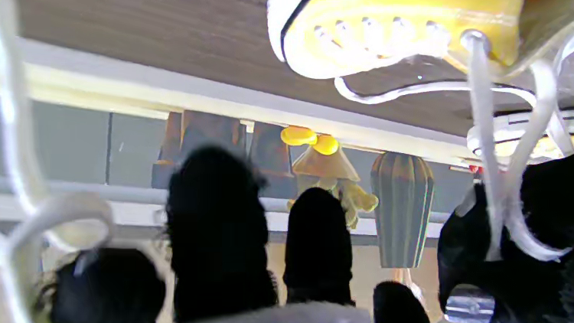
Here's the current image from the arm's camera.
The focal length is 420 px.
Operator: Does the surface at [331, 106] or the surface at [350, 147] sit farther from the camera?
Robot: The surface at [350, 147] sits farther back.
Operator: depth check: the surface at [262, 160] vs the surface at [438, 92], which is farther
Robot: The surface at [262, 160] is further.
Operator: how far is the surface at [438, 92] from the surface at [457, 127] in real life
Robot: Best guess: 12.9 cm.
Operator: Which is nearer to the camera, would you say: the surface at [8, 138] or the surface at [457, 127]?
Robot: The surface at [8, 138] sits closer.
